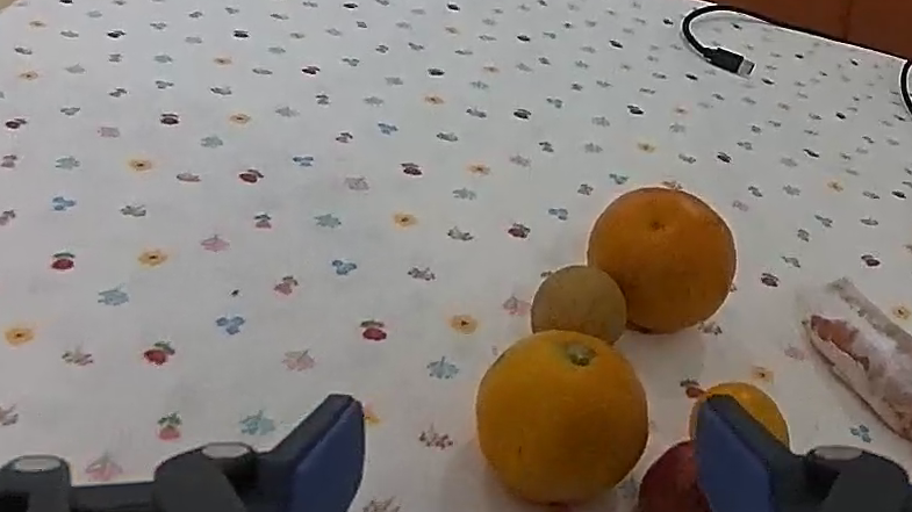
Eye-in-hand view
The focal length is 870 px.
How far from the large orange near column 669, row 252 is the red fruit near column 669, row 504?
3.0 inches
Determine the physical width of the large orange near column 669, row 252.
1.4 inches
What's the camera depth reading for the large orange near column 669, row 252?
9.2 inches
